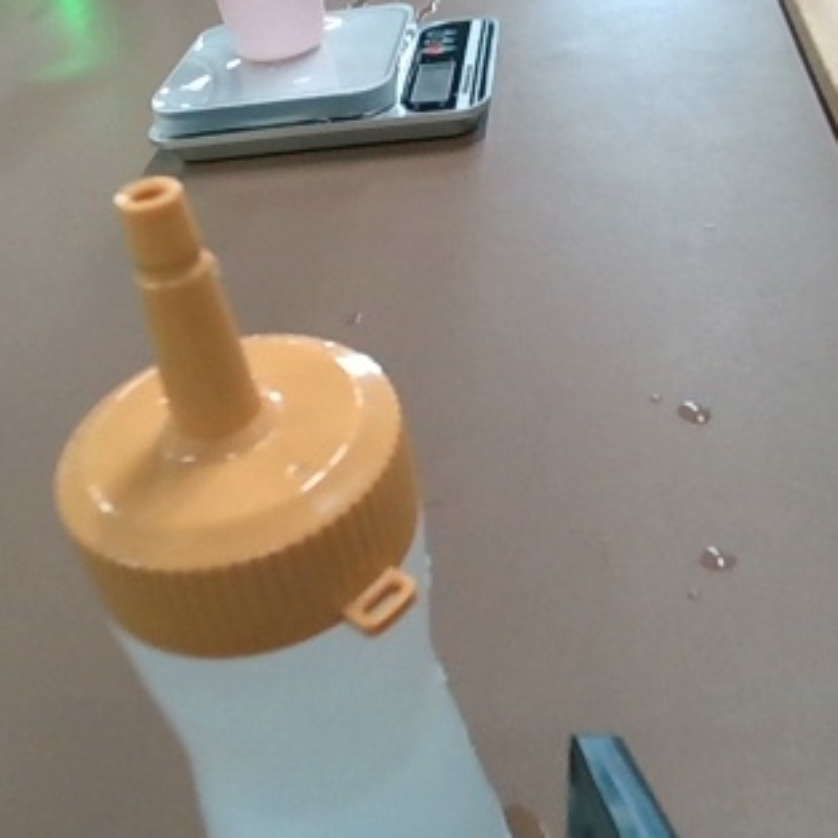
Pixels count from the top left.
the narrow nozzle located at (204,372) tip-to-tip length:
1.5 inches.
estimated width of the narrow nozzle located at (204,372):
0.4 inches.
